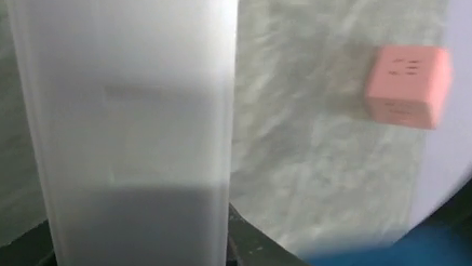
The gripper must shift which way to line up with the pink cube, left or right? Right
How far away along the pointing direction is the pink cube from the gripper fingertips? 20.9 centimetres
